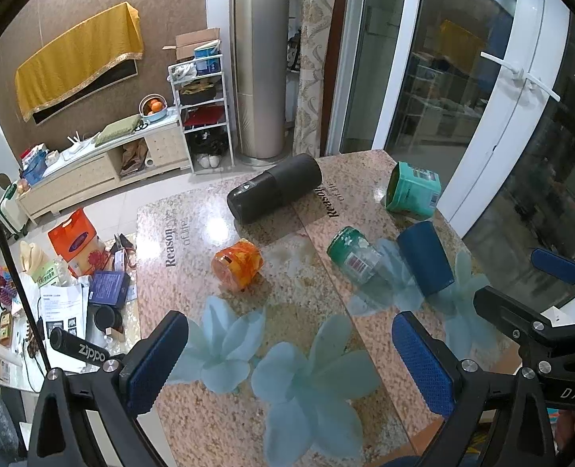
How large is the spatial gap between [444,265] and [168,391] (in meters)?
0.466

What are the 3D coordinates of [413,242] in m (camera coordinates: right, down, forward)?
(0.207, 0.013, 0.364)

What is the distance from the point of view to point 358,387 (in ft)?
0.917

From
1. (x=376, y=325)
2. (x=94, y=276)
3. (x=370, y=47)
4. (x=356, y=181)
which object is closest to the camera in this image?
(x=376, y=325)

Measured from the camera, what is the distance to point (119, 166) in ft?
4.931

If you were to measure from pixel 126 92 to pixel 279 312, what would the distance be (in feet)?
6.255

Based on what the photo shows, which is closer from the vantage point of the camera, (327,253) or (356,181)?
(327,253)

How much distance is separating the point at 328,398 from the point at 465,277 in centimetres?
34.7

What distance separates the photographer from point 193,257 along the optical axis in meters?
0.400

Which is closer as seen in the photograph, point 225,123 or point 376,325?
point 376,325

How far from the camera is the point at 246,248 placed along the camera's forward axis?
34.8cm

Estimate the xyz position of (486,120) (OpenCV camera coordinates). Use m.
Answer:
(0.607, -0.360, 0.502)

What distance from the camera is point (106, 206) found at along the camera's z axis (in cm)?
148.1

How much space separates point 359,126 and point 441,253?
5.137 ft

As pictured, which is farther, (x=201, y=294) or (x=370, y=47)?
(x=370, y=47)

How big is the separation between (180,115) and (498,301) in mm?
1682

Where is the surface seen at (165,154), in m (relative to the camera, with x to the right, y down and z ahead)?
(-0.867, -0.567, 1.517)

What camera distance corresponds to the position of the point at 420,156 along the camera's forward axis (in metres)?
1.624

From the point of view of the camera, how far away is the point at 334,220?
1.503 feet

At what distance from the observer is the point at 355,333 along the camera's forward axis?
32.9 centimetres

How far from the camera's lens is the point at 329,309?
352 mm

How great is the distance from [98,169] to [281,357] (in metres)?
1.860

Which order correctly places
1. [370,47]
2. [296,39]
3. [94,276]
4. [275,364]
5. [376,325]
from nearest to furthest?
[275,364] → [376,325] → [94,276] → [370,47] → [296,39]
